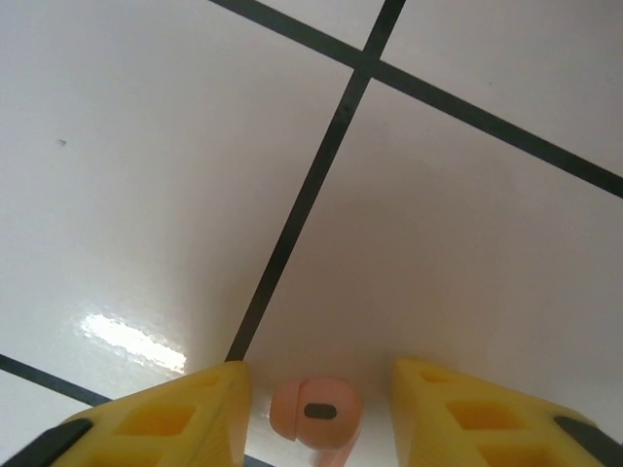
Question: Find the distance between the spot at pixel (15, 289) and the camera. (Unit: m) Just the number.
Answer: 0.092

Question: So how far away from us is the coral earbud at (316, 413) in this picture (m)? Just the number.
Answer: 0.083

Question: From where this photo was taken, how far away is the spot at pixel (436, 47) (m)? Just the number.
Answer: 0.080

Question: Tell me how far it is between the coral earbud at (316, 413) and the spot at pixel (15, 289). (Unit: m) Just the number.
Answer: 0.078

Question: Is it the spot at pixel (49, 27) or the spot at pixel (554, 426) that's farther from the camera?
Answer: spot at pixel (49, 27)

Question: Estimate the real-world distance between the spot at pixel (480, 413) and the spot at pixel (49, 27). (Unit: m) Just the number.
Answer: 0.117

